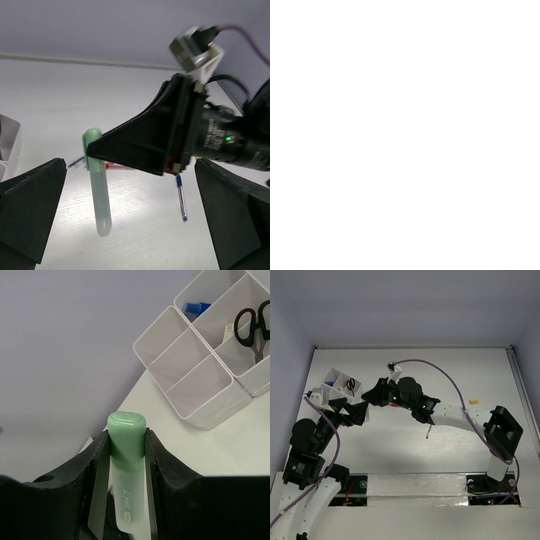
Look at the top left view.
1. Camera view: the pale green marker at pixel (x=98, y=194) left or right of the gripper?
Left.
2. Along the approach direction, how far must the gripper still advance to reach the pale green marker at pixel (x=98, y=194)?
About 2.0 cm.
